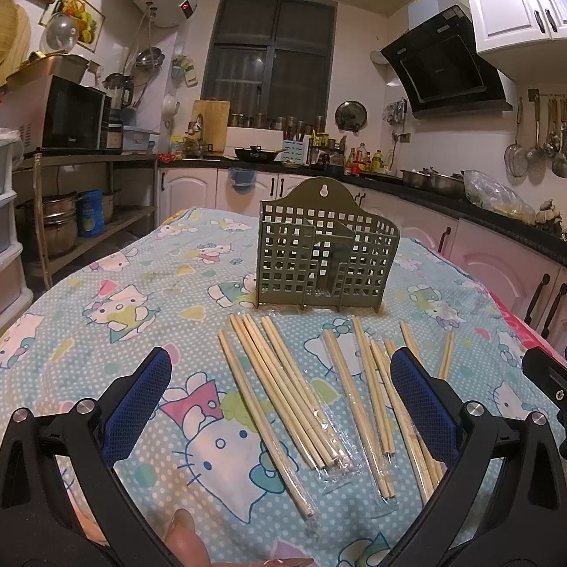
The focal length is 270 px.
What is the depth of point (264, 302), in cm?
33.5
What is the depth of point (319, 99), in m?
2.016
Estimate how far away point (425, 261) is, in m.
0.617
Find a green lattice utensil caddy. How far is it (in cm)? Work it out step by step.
Location: (323, 253)
Edge pixels: (325, 306), (332, 178)
Size in pixels = √((332 - 325)² + (306 - 178)²) = 128 px
True size ≈ 17.4 cm
Depth = focal length · true size / size in pixels = 270 · 17.4 / 128 = 36.7 cm
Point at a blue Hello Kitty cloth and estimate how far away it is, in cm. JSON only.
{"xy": [166, 292], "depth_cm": 32.6}
